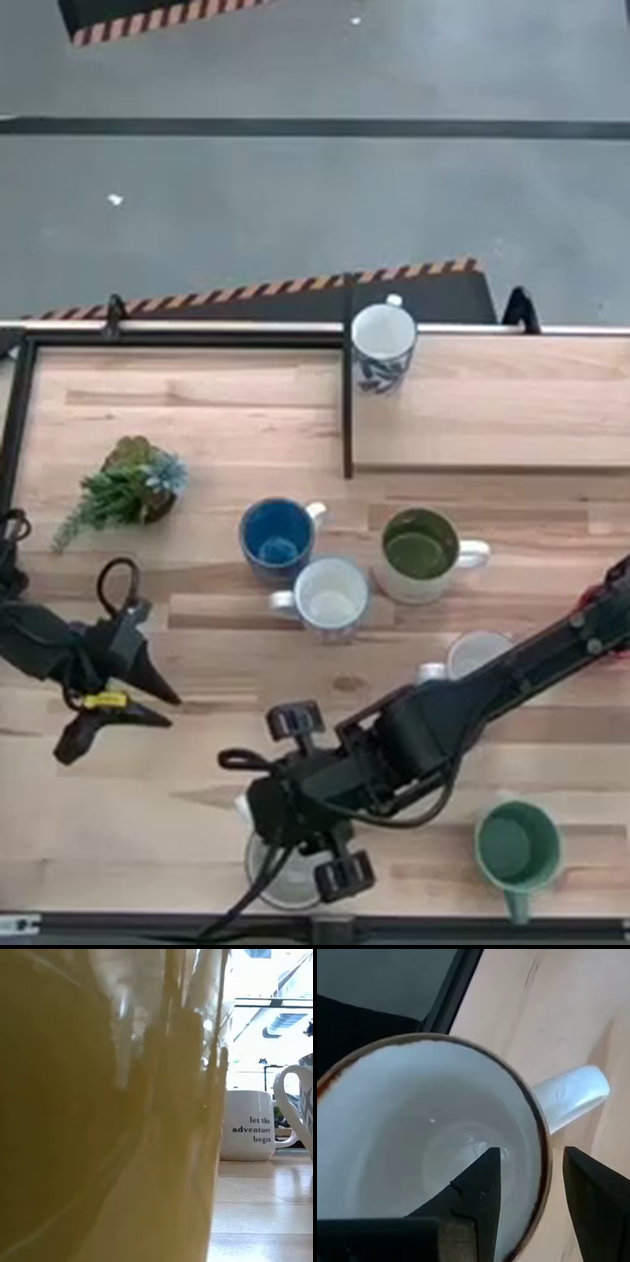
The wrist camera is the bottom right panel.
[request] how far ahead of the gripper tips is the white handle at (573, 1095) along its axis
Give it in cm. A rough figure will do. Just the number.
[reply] 2
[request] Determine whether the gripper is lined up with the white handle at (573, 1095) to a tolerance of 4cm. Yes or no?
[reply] yes
